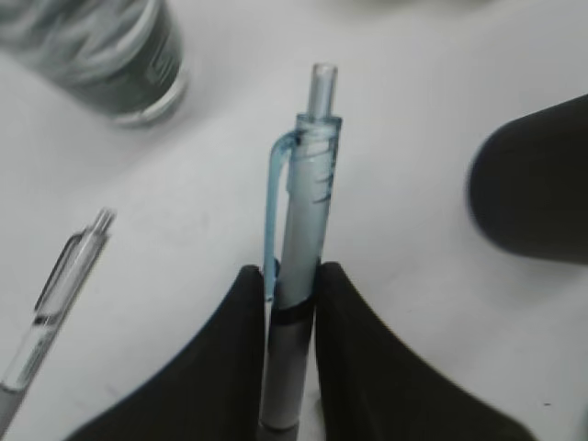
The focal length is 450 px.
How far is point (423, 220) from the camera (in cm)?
26.2
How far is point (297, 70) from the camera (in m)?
0.251
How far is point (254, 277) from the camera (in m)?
0.109
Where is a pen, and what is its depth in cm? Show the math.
Location: (80, 253)
Endpoints: (35, 314), (59, 326)
Size in pixels = sqrt((59 - 35)^2 + (326 - 314)^2) = 27 px
Real size ≈ 1.4 cm
Distance = focal length * real size / size in pixels = 450 * 1.4 / 27 = 23.3 cm
